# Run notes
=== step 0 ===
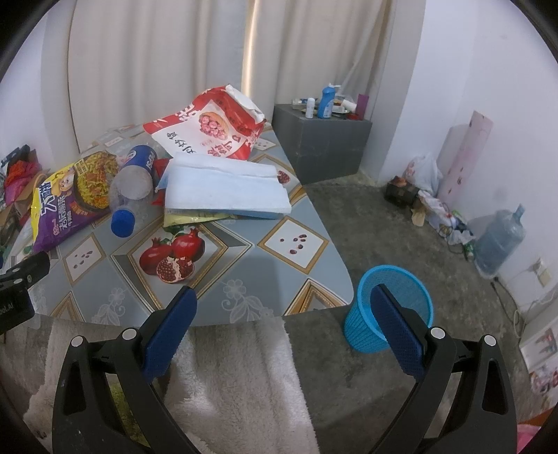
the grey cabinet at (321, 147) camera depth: 40.2 in.
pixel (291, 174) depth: 14.0 in.
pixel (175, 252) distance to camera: 8.5 in.
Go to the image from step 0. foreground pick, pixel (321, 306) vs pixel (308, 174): Pixel (321, 306).
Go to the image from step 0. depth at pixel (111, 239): 9.0 in.
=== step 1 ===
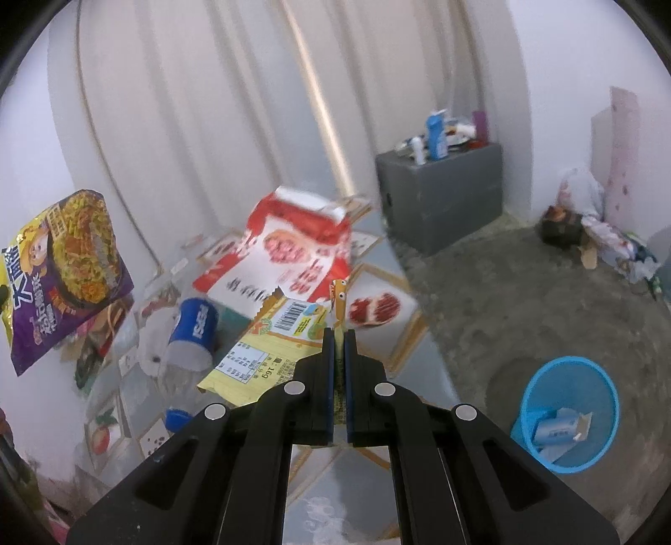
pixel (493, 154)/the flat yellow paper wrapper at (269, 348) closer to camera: The flat yellow paper wrapper at (269, 348).
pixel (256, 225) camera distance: 14.1 in.
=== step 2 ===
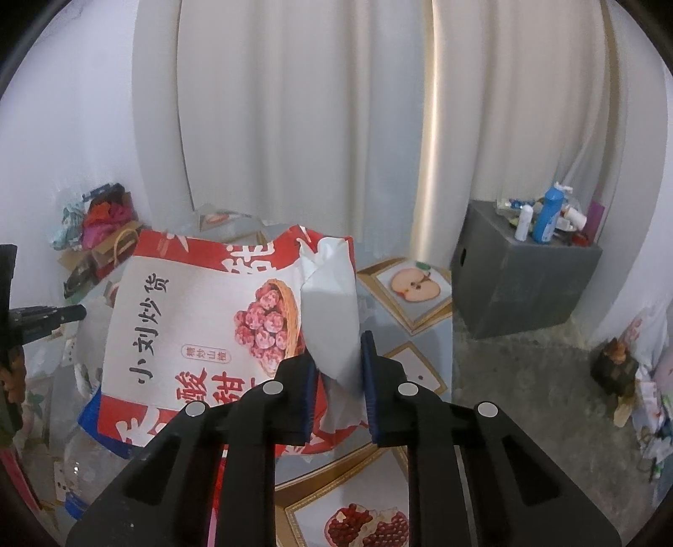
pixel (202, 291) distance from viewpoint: 6.7 in.
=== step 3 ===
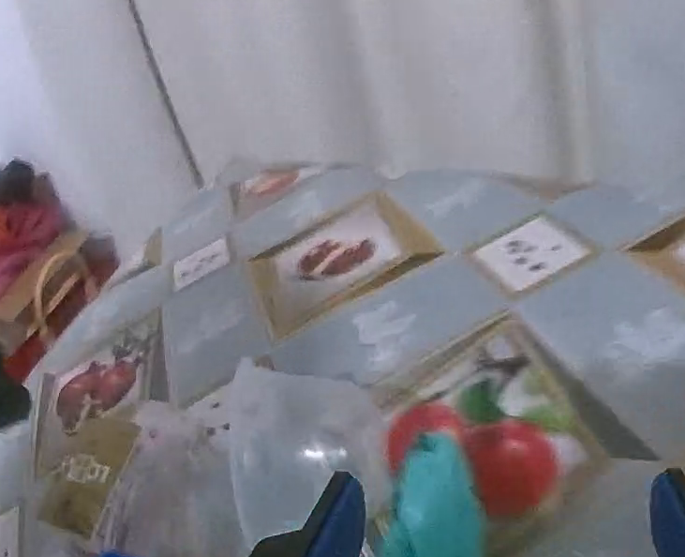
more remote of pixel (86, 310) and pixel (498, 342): Pixel (86, 310).
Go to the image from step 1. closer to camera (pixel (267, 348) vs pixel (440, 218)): Pixel (267, 348).
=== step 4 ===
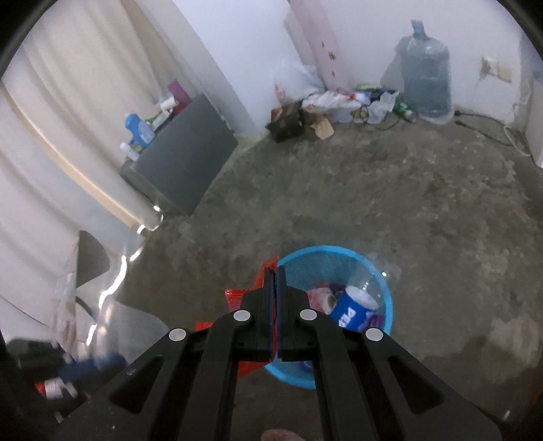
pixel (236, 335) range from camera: 2.7 in.
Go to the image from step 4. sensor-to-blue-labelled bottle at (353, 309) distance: 9.6 in.
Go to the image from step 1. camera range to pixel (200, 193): 42.3 in.
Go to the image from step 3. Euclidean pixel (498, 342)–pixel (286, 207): 10.9 in.
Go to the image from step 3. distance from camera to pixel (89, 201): 45.7 in.
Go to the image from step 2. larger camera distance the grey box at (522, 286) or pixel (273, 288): The grey box at (522, 286).
